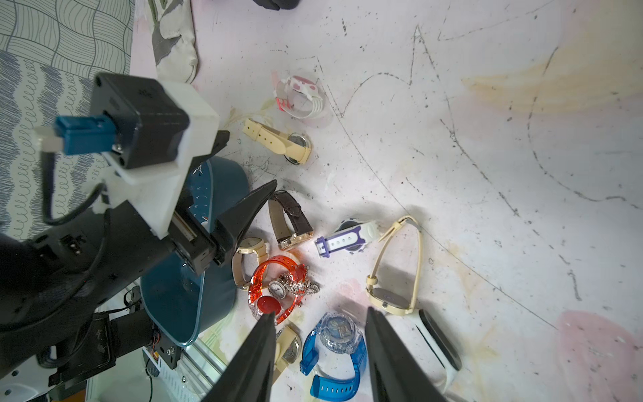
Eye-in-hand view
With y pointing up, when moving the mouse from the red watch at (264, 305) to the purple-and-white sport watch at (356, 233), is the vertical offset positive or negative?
Positive.
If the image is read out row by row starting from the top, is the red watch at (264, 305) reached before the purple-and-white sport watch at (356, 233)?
No.
